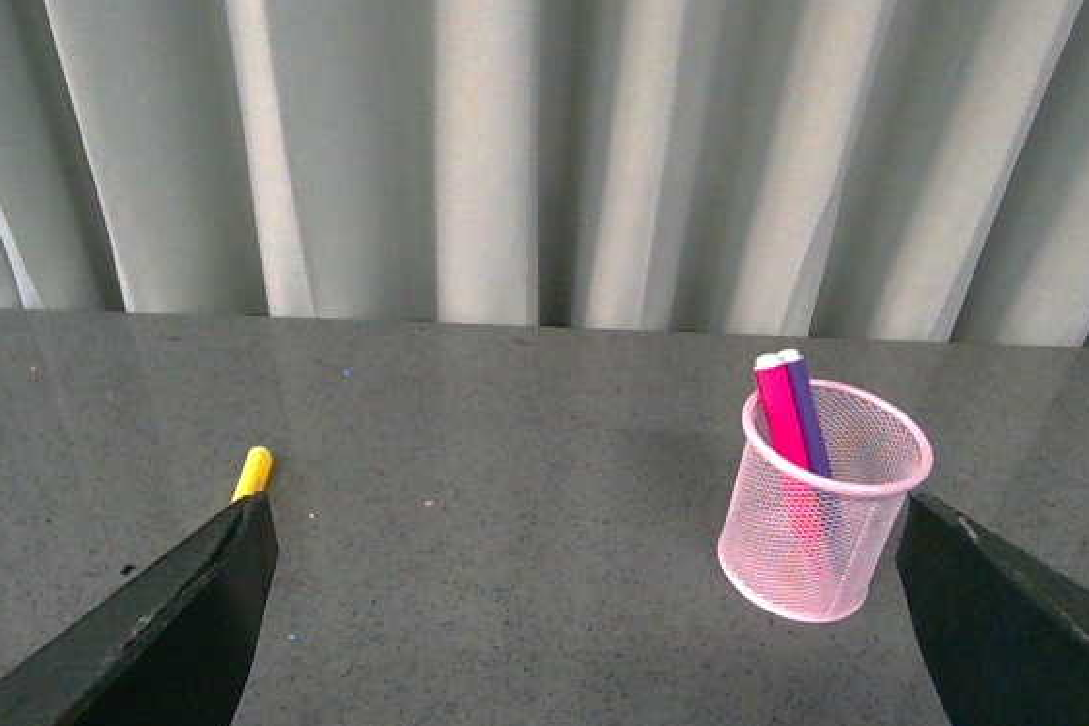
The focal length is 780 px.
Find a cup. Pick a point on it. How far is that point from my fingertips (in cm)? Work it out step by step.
Where the fingertips would meet: at (576, 526), depth ≈ 10.2 cm
Cup: at (824, 503), depth ≈ 36.0 cm
Forward = object depth − fingertip depth = 36.0 − 10.2 = 25.8 cm
Right of the fingertips ≈ 13.8 cm
Down from the fingertips ≈ 4.4 cm
Total distance = √(forward² + right² + down²) = √(25.8² + 13.8² + 4.4²) = 29.6 cm
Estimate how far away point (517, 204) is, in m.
0.610
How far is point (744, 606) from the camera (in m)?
0.412
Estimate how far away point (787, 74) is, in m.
0.571
